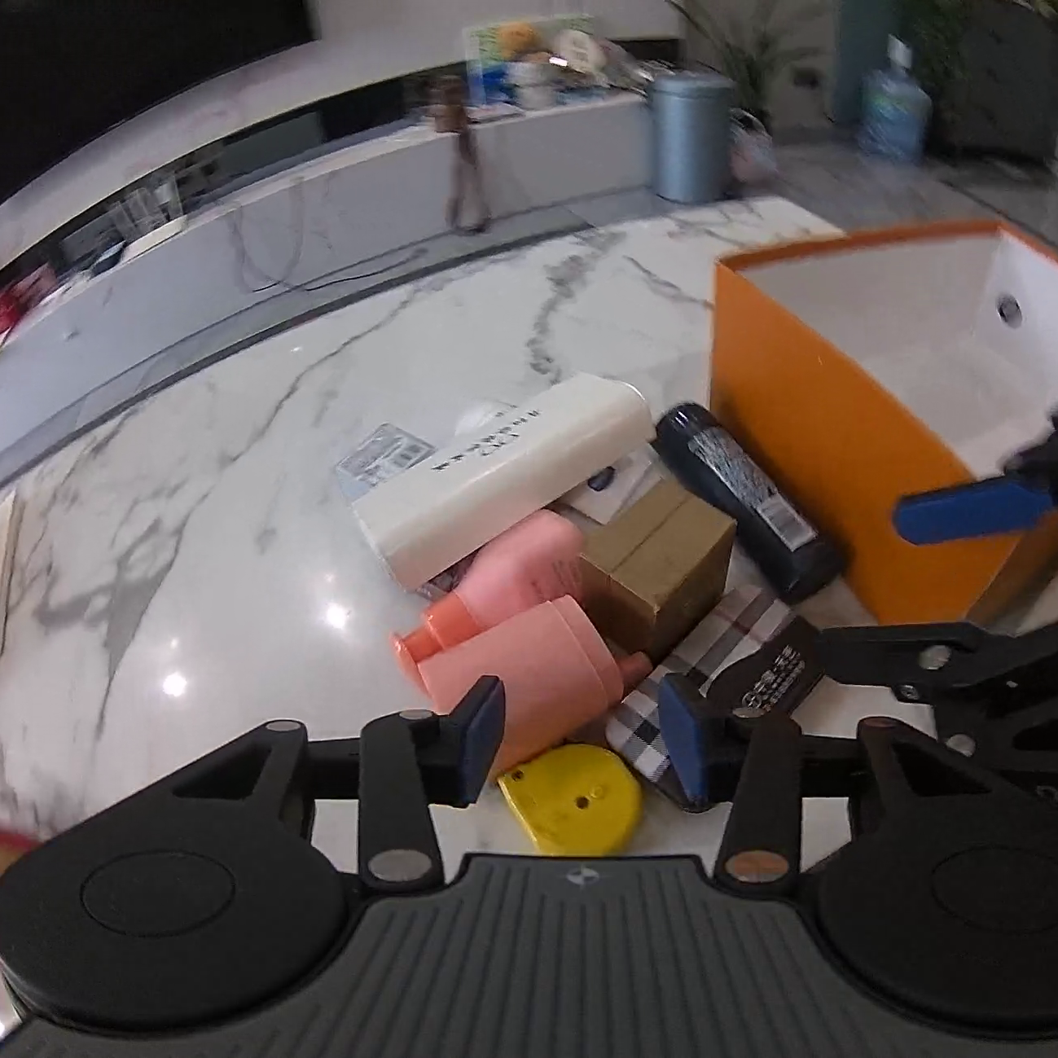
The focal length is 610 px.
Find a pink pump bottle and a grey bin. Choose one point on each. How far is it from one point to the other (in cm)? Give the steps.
Pink pump bottle: pixel (526, 568), depth ≈ 27.0 cm
Grey bin: pixel (689, 104), depth ≈ 134.0 cm
Offset in the image plane ≈ 126.7 cm
Depth offset = 134.0 - 27.0 = 107.0 cm
Distance = √(offset in the image plane² + depth offset²) = √(126.7² + 107.0²) = 165.8 cm
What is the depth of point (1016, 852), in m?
0.052
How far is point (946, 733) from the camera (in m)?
0.101
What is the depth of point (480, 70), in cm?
141.8
